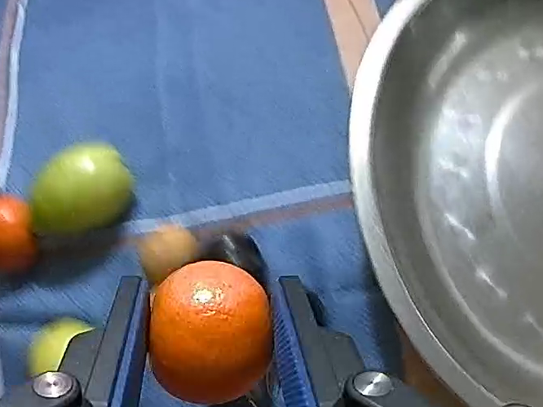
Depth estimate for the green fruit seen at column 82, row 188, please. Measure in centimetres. 21.3 cm
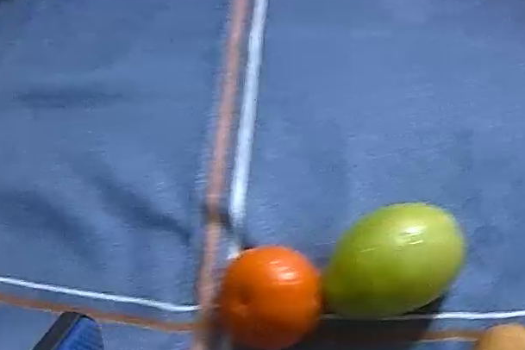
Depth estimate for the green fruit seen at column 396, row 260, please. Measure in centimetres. 16.6 cm
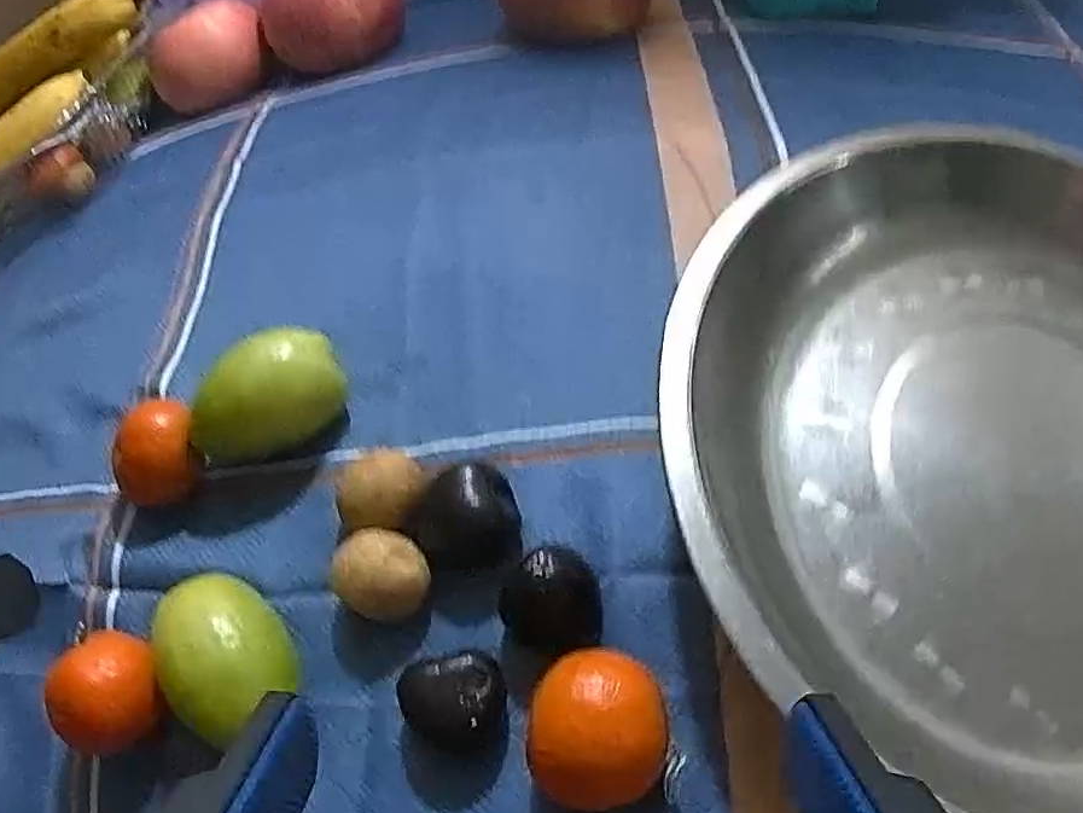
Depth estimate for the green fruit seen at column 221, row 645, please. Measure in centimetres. 17.2 cm
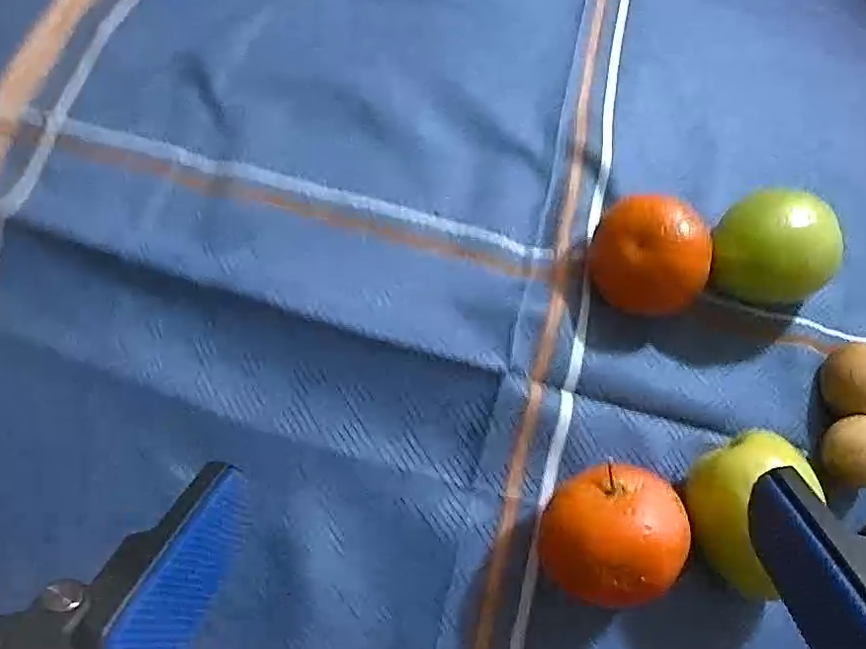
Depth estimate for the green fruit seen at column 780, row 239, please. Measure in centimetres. 16.7 cm
